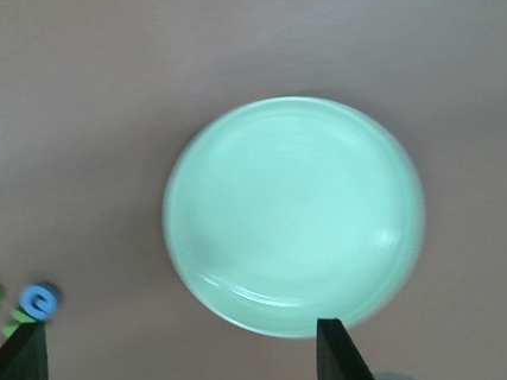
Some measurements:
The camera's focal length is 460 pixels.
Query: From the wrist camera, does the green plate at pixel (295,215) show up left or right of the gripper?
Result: right
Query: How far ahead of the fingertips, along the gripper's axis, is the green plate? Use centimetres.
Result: 21.8 cm
